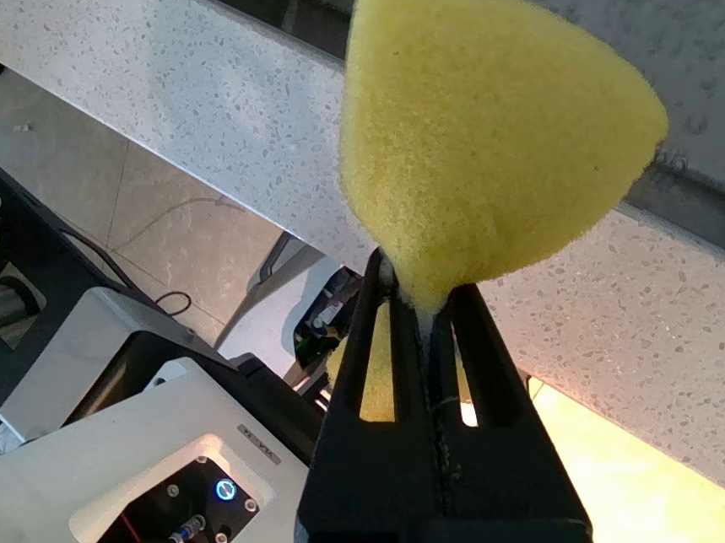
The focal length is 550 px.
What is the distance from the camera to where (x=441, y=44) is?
0.288 ft

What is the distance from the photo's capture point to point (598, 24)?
422 millimetres

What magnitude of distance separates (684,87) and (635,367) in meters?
0.254

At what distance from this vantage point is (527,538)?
0.209 feet

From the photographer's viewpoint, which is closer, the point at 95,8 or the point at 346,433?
the point at 346,433

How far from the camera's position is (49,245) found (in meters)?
0.450

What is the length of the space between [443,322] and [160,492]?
424mm

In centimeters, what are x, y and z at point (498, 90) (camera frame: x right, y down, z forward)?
(2.2, -2.9, 8.8)

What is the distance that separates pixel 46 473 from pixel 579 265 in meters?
0.272

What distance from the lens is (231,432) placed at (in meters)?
0.395

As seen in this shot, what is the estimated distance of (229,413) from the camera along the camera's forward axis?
411 mm

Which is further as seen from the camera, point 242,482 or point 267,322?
point 267,322

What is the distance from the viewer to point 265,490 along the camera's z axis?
1.233 feet

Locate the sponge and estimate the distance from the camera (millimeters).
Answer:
[488, 137], 90 millimeters

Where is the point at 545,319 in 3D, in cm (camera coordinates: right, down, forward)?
(9.4, 2.5, 28.2)

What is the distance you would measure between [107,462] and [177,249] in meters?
1.346

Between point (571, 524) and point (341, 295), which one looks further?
point (341, 295)

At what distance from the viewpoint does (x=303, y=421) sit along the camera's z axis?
0.501 metres
